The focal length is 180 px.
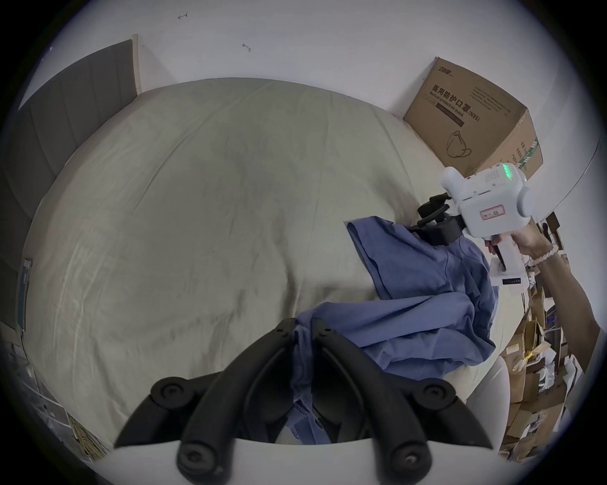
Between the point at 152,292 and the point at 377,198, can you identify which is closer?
the point at 152,292

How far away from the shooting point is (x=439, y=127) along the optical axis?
576 mm

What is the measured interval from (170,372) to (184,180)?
0.25 meters

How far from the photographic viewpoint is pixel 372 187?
0.31m

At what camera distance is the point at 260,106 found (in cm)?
38.8

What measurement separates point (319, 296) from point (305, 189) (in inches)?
6.10

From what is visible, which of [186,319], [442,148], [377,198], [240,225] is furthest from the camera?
[442,148]

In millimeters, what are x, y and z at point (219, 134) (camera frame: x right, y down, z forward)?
(-165, -213, 286)

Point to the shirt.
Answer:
[410,314]

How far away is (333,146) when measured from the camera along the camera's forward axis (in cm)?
34.6

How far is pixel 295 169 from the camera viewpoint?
276mm

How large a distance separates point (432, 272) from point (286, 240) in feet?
0.69

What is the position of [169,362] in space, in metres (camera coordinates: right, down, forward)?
(-0.130, 0.115, 0.116)

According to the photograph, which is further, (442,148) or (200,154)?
(442,148)

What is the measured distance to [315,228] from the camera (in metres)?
0.23

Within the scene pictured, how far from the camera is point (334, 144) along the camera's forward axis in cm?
35.2

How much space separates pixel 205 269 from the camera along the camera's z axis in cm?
17.0

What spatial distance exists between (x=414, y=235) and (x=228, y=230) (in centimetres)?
25.4
